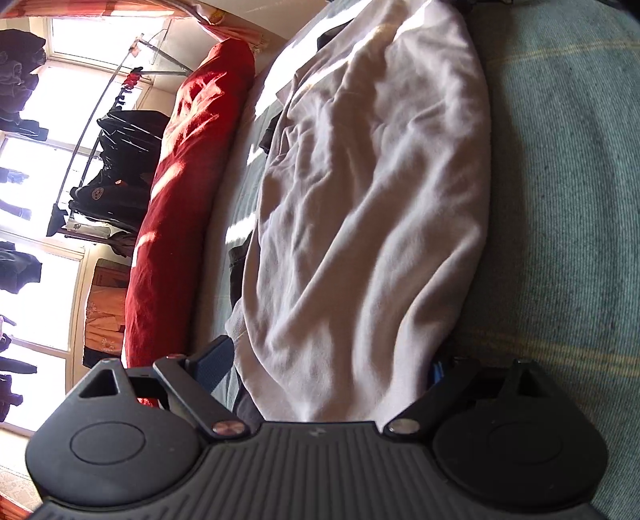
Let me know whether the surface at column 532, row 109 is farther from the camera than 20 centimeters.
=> no
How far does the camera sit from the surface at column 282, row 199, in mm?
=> approximately 249 millimeters
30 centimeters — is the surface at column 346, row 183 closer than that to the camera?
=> yes
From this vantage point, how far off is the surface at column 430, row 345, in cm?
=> approximately 12.0 centimeters
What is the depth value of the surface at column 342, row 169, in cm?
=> approximately 19.0 centimeters
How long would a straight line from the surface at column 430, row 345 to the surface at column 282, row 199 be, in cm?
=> approximately 17.7 centimeters
